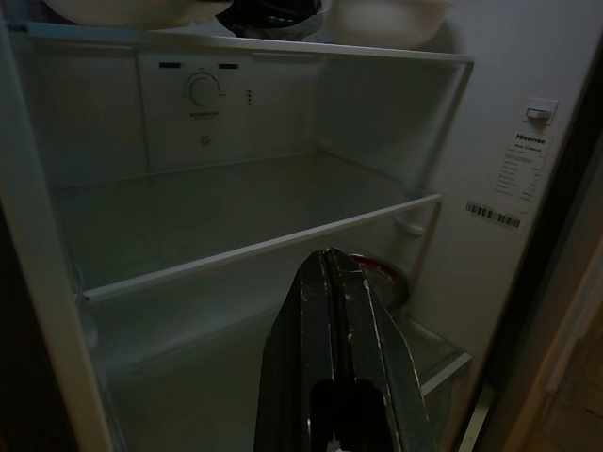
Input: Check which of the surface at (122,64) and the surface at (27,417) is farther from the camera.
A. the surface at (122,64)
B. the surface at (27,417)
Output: A
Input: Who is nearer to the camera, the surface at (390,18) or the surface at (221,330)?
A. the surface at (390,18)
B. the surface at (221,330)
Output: A
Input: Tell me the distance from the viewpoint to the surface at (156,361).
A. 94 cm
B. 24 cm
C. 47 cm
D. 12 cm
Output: C
